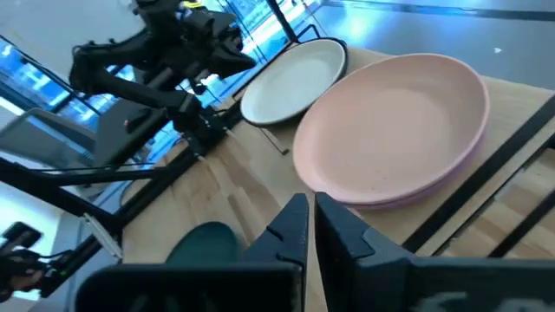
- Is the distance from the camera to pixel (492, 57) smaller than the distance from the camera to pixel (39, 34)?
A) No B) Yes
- B
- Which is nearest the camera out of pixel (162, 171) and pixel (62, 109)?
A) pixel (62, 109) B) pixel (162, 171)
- B
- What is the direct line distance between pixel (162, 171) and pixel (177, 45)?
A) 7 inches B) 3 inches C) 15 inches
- C
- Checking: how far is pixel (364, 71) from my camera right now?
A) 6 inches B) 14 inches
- B
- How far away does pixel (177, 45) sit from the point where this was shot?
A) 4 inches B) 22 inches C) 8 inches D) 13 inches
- B
